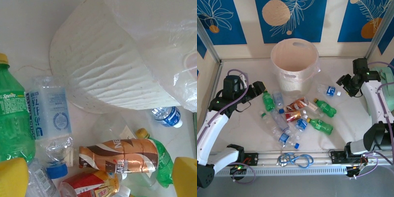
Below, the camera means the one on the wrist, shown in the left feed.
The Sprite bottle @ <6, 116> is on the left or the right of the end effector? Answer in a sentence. Relative to the gripper, the Sprite bottle @ <6, 116> is on the left.
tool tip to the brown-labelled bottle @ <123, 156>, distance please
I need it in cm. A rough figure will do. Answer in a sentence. Right now, the brown-labelled bottle @ <123, 156> is 24 centimetres from the gripper tips.
